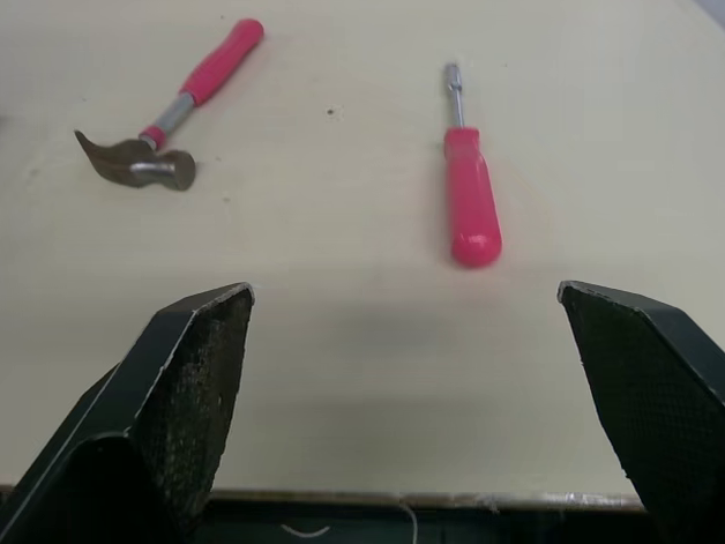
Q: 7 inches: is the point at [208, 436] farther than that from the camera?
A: No
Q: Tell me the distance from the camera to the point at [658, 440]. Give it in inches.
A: Roughly 2.7 inches
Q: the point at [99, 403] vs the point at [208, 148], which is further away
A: The point at [208, 148]
